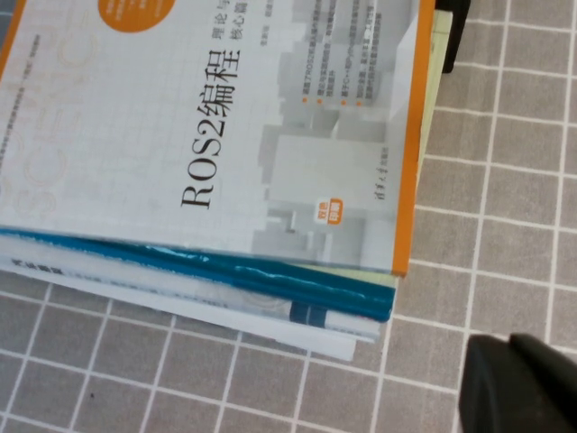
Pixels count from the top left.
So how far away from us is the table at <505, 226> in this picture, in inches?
14.7 inches
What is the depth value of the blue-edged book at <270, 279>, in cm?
30.1 centimeters
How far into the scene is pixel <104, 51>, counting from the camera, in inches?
13.2 inches
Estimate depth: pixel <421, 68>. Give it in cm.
30.6 centimeters
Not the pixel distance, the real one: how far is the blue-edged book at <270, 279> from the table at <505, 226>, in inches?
6.9 inches
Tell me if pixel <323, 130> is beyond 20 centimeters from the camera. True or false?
true
